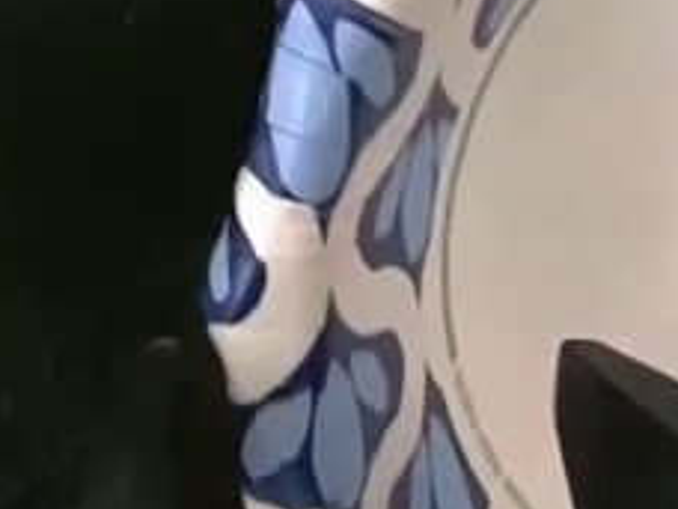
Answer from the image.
[INFO] the surface at x=81, y=346 camera distance: 0.14 m
[INFO] the surface at x=646, y=492 distance from lens: 0.09 m
[INFO] 3D dist the surface at x=87, y=69 to the surface at x=81, y=346: 0.04 m
[INFO] depth reading for the surface at x=87, y=69: 0.13 m
[INFO] measured depth of the surface at x=173, y=230: 0.13 m
[INFO] camera depth of the surface at x=43, y=120: 0.13 m
[INFO] estimated depth of the surface at x=13, y=227: 0.13 m
